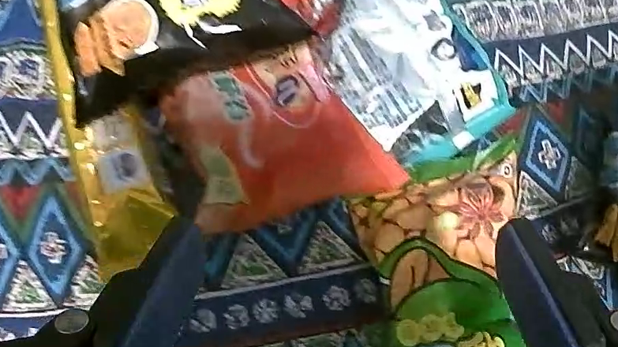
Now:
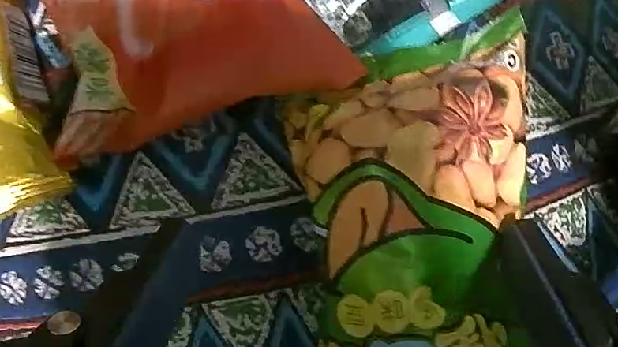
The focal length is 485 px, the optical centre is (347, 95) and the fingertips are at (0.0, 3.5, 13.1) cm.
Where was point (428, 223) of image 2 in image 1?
[453, 275]
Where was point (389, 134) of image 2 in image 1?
[428, 220]
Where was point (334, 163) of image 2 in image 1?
[393, 239]
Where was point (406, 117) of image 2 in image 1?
[438, 209]
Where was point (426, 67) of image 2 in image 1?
[450, 175]
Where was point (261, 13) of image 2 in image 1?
[339, 139]
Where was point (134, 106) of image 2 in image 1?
[250, 201]
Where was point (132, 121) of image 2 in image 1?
[245, 211]
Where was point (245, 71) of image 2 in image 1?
[327, 178]
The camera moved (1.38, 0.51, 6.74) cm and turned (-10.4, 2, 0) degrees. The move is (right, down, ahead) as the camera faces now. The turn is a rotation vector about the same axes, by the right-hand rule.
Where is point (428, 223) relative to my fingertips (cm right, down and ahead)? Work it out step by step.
Match in image 1: (453, 275)
Lens distortion: too large to triangulate
Depth ≈ 10.5 cm
Right of the camera = (x - centre x) * depth / focal length = (428 - 347) * 10.5 / 485 = 1.8 cm
Down from the camera = (y - centre y) * depth / focal length = (223 - 95) * 10.5 / 485 = 2.8 cm
From the fingertips = (right, down, depth) - fingertips = (1.8, 2.8, 10.5) - (0.0, 3.5, 13.1) = (1.8, -0.7, -2.6) cm
Would closing now pinch that exact spot? maybe
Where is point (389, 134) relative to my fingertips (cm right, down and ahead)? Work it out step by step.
Match in image 1: (428, 220)
Lens distortion: too large to triangulate
Depth ≈ 11.2 cm
Right of the camera = (x - centre x) * depth / focal length = (389 - 347) * 11.2 / 485 = 1.0 cm
Down from the camera = (y - centre y) * depth / focal length = (134 - 95) * 11.2 / 485 = 0.9 cm
From the fingertips = (right, down, depth) - fingertips = (1.0, 0.9, 11.2) - (0.0, 3.5, 13.1) = (1.0, -2.6, -1.9) cm
Would closing now pinch that exact spot? no
